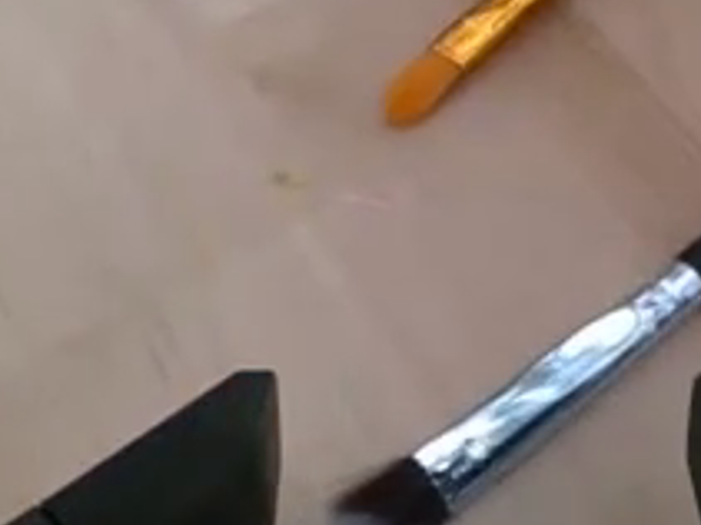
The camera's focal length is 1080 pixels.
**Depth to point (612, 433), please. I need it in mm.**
Approx. 125mm

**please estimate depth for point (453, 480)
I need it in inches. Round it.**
Approx. 5in

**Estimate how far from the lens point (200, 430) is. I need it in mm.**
Approx. 92mm

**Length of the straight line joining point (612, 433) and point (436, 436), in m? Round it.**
Approx. 0.02m

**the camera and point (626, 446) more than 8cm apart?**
Yes

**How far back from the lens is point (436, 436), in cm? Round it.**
Approx. 13cm

